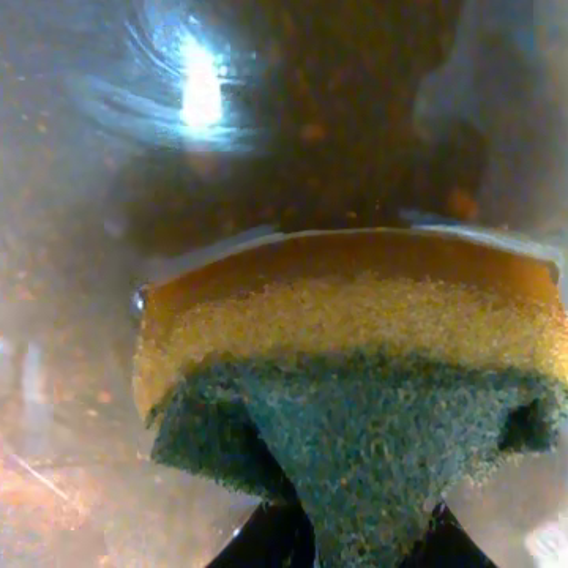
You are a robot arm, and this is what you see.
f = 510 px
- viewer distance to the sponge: 0.06 metres.
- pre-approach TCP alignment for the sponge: Right 0.00 metres, then up 0.04 metres.
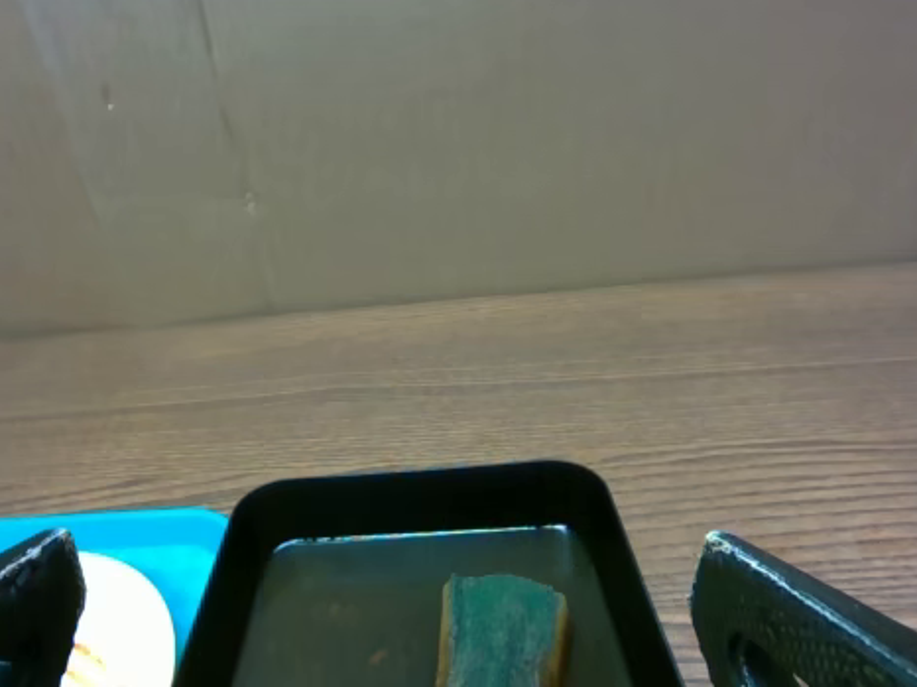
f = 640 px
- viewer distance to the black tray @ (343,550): 0.34 metres.
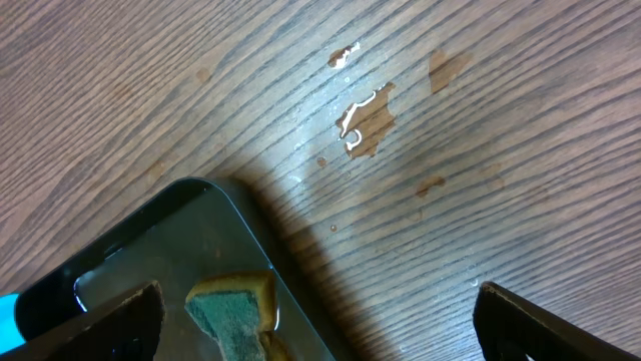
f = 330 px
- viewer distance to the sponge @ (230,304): 0.19 metres.
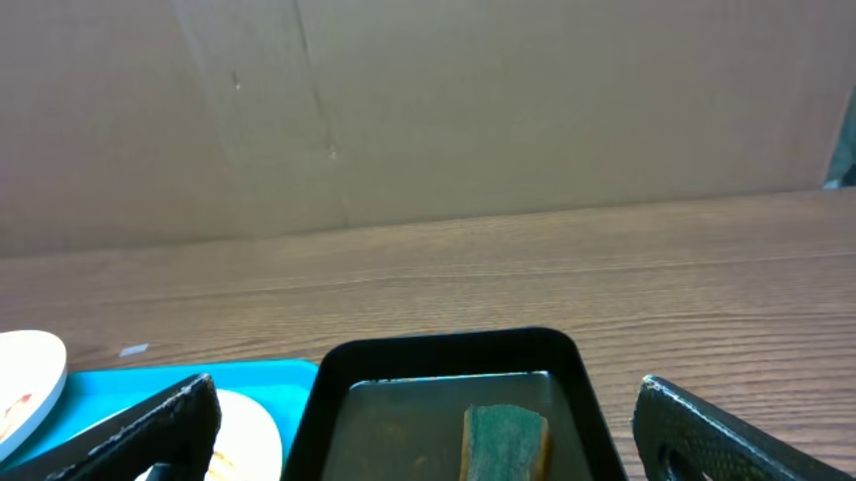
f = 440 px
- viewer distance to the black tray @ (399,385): 0.35 metres.
